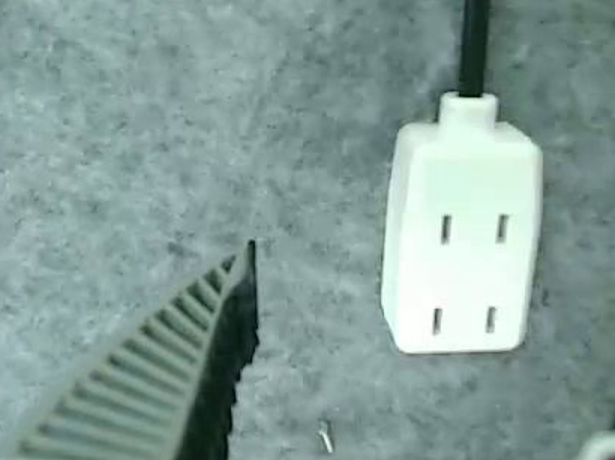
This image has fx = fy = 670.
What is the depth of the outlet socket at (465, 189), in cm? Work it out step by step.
Actual span ≈ 5.6 cm
Edge pixels: (454, 351), (472, 97)
Span in pixels = √((472 - 454)² + (351 - 97)²) = 255 px
Distance = focal length · actual span / span in pixels = 670 · 5.6 / 255 = 14.7 cm
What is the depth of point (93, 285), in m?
0.16
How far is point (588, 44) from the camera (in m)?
0.15
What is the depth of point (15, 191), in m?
0.15
